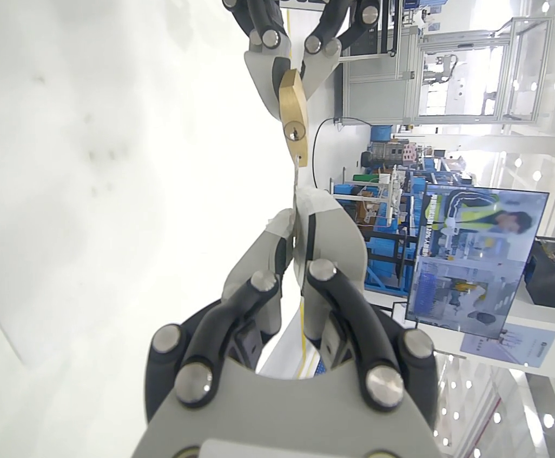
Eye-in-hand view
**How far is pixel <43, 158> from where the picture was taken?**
The distance from the camera to pixel <43, 158> comes out to 7.2 in.

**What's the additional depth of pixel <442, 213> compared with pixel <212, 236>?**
The range offset of pixel <442, 213> beyond pixel <212, 236> is 57.1 in.

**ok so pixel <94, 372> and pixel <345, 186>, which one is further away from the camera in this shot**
As for pixel <94, 372> and pixel <345, 186>, the farther away is pixel <345, 186>.

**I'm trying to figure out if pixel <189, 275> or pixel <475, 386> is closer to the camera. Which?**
When pixel <189, 275> and pixel <475, 386> are compared by distance to the camera, the closer is pixel <189, 275>.

